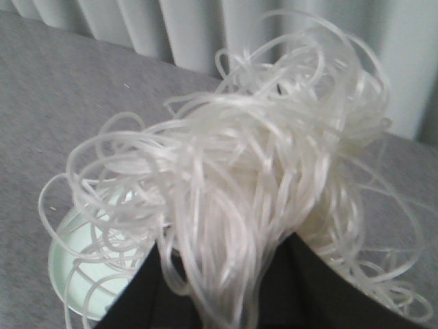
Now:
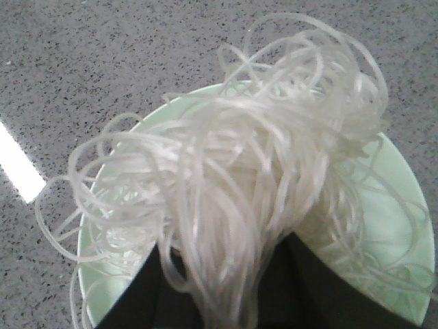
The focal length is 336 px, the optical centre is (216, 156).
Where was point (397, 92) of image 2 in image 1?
hidden
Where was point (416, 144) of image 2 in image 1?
hidden
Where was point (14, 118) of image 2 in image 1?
out of view
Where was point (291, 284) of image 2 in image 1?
on the gripper
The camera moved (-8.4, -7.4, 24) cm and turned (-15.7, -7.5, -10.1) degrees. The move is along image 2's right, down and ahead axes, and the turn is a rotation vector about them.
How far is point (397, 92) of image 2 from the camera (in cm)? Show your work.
In image 1: hidden, so can't triangulate
Depth by eye ≈ 22.3 cm
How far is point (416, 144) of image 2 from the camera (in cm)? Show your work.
In image 1: hidden, so can't triangulate
Depth by eye ≈ 20.5 cm
